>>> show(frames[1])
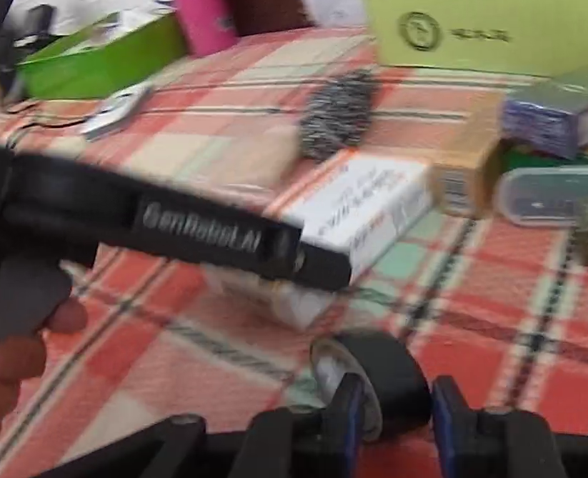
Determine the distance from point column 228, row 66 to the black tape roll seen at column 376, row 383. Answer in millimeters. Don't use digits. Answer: Five hundred nine millimetres.
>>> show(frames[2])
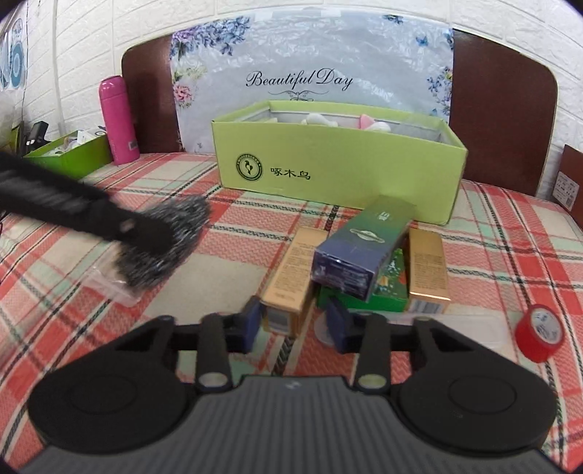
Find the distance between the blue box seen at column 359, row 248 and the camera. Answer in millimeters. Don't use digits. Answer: One hundred sixty millimetres.
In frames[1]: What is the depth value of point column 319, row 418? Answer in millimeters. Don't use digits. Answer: One hundred millimetres.
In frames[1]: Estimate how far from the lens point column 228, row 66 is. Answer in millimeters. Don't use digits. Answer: Five hundred seventy-one millimetres.
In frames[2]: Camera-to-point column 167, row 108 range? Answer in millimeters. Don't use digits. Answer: Four hundred fifty-eight millimetres.
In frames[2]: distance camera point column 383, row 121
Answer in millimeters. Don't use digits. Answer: Three hundred fifty-five millimetres.
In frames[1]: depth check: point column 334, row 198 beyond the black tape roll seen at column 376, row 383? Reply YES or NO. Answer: YES.
